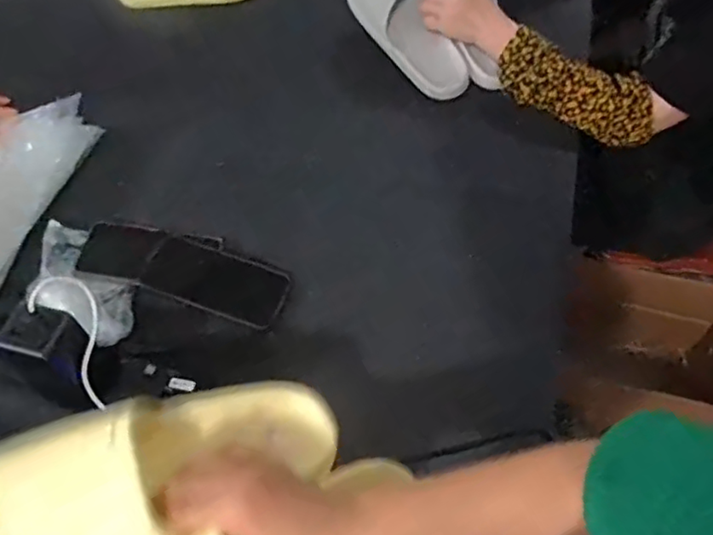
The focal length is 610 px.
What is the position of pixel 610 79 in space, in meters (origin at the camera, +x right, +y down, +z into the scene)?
(0.352, -0.260, 0.835)

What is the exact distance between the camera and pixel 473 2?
2.803 feet

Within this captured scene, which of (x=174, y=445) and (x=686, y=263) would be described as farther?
(x=686, y=263)

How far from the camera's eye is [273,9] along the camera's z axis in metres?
1.03

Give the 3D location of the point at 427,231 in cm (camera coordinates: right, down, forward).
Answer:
(11.1, -5.6, 95.0)

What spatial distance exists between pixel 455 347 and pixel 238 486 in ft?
2.11

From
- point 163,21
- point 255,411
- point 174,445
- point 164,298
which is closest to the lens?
point 174,445

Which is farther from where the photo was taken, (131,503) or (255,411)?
(255,411)

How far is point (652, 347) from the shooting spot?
4.272 feet

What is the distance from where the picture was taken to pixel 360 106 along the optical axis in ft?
3.07

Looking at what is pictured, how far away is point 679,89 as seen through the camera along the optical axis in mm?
1077

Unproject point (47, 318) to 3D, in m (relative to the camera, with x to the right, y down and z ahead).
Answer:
(-0.278, 0.046, 0.555)

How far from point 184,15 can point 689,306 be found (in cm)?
113.5

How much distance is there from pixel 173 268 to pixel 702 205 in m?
0.98

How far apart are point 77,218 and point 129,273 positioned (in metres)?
0.14

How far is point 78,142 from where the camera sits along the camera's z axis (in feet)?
2.73

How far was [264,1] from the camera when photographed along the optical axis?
41.28 inches

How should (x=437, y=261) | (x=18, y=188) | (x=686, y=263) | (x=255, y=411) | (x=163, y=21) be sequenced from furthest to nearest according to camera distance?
(x=686, y=263), (x=163, y=21), (x=437, y=261), (x=18, y=188), (x=255, y=411)

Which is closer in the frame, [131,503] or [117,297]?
[131,503]

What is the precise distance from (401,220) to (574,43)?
47.8 cm

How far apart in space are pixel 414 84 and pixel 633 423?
0.64 m

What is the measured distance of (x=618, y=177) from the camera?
118.6cm

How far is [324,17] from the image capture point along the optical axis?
0.99 meters
